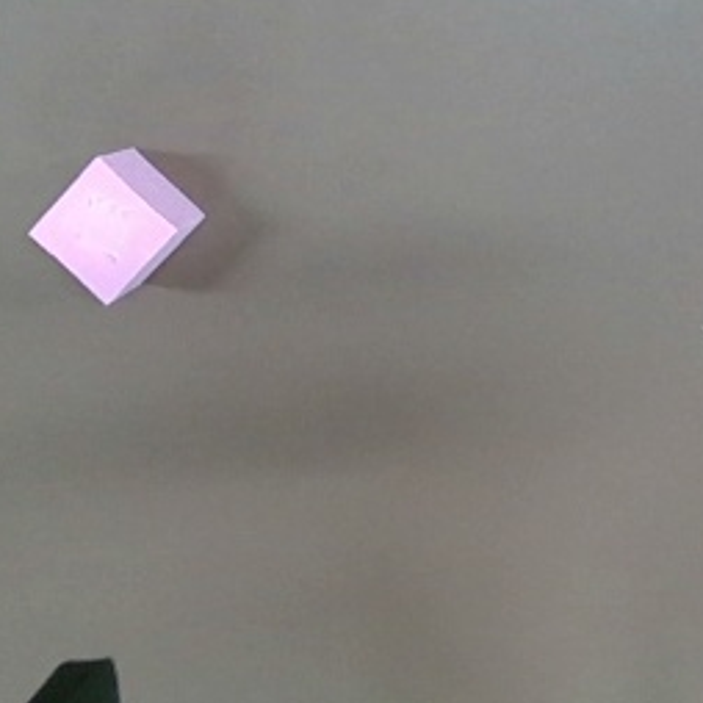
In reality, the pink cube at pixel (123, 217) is 6.5 centimeters wide.
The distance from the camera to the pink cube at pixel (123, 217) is 60.0 centimeters.
